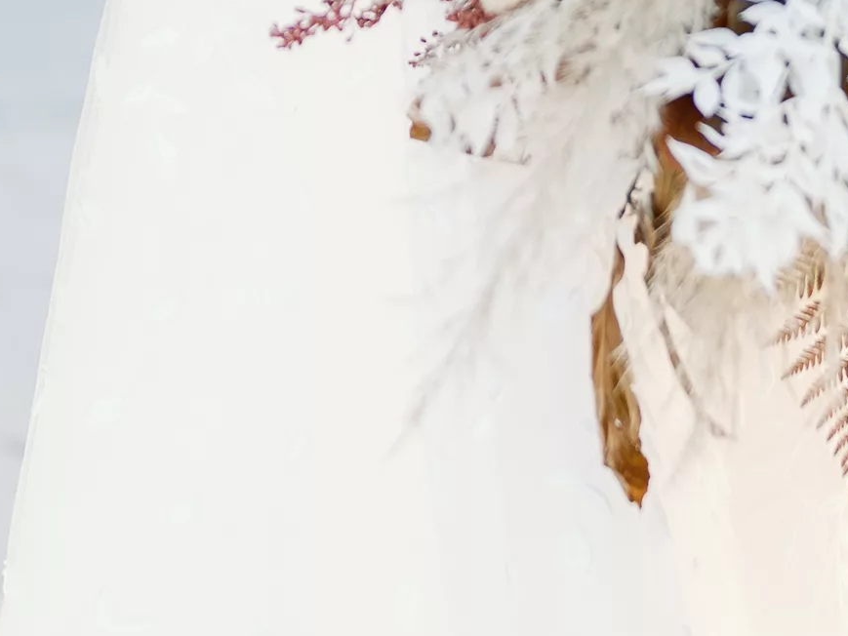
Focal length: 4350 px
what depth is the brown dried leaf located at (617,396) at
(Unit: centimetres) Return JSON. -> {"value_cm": 119.1}
